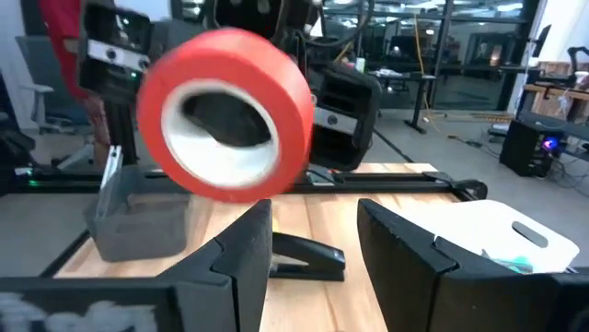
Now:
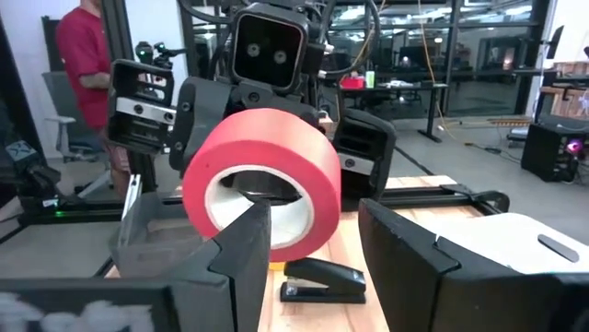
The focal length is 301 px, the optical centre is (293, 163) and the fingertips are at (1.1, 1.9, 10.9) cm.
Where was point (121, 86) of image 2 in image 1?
[93, 30]
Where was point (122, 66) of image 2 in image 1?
[94, 8]
